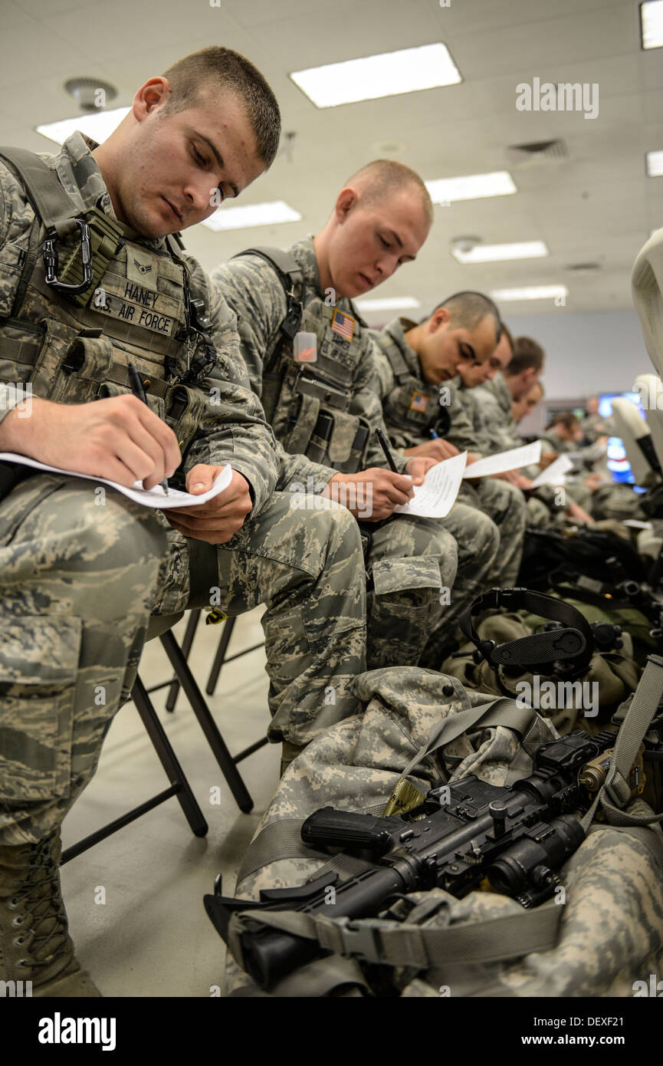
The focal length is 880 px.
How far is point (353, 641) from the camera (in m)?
1.044
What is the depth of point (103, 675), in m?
0.767
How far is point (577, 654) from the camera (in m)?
1.074
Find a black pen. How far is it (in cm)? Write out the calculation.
Position in the image: (142, 396)
Opposite edges: (130, 363), (168, 494)
Apparent span = √((168 − 130)² + (494 − 363)²) = 136 px
Real span ≈ 13.3 cm
Distance from the camera = focal length × real span ÷ apparent span = 880 × 13.3 ÷ 136 = 86.1 cm
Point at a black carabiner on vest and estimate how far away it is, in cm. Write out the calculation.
Position in the image: (54, 261)
Opposite edges: (64, 292), (75, 218)
Apparent span = √((75 − 64)² + (292 − 218)²) = 75 px
Real span ≈ 7.3 cm
Distance from the camera = focal length × real span ÷ apparent span = 880 × 7.3 ÷ 75 = 85.7 cm
